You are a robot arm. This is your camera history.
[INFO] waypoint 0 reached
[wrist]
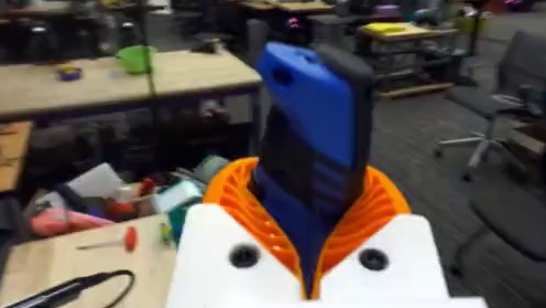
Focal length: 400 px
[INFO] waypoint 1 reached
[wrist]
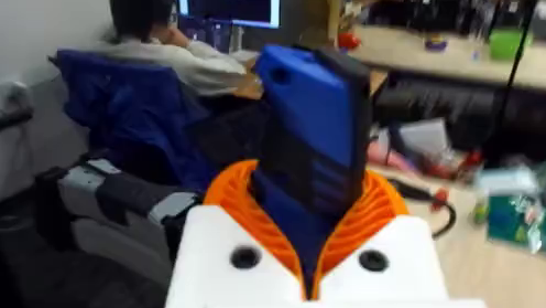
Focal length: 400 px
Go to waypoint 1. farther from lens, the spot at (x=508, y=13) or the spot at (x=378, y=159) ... The spot at (x=508, y=13).
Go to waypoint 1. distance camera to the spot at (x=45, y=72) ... 7.1ft.
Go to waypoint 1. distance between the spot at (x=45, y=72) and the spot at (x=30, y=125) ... 0.9ft.
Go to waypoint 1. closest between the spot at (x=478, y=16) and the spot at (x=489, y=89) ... The spot at (x=489, y=89).
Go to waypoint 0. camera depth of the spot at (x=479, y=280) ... 7.2ft.
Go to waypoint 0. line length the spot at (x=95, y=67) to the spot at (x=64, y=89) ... 1.5ft.
